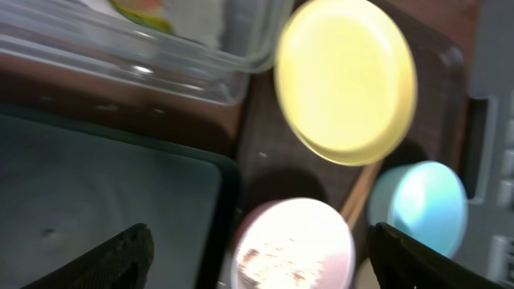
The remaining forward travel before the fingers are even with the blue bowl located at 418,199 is 203 millimeters.
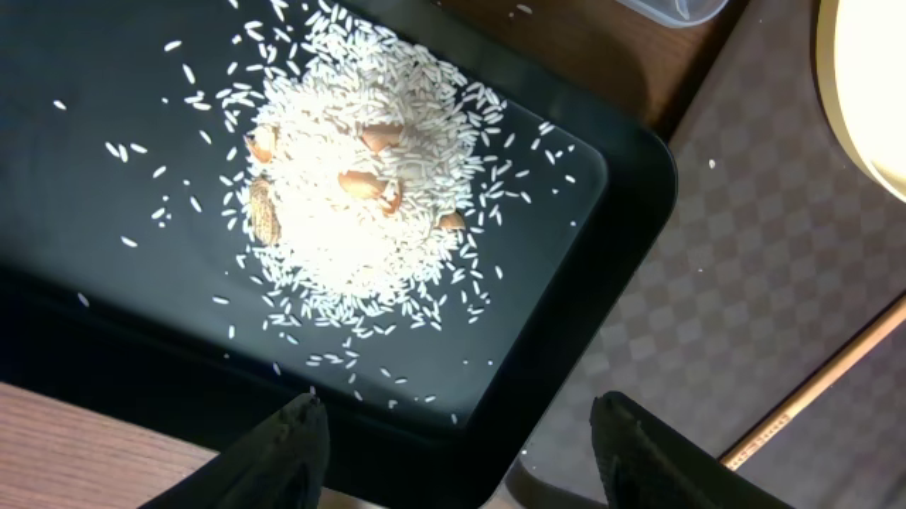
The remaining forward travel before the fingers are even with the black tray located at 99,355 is 81 millimeters.
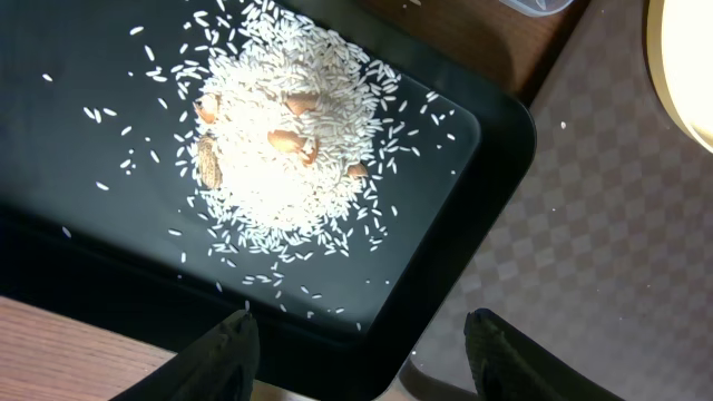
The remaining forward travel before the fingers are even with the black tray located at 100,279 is 85 millimeters.
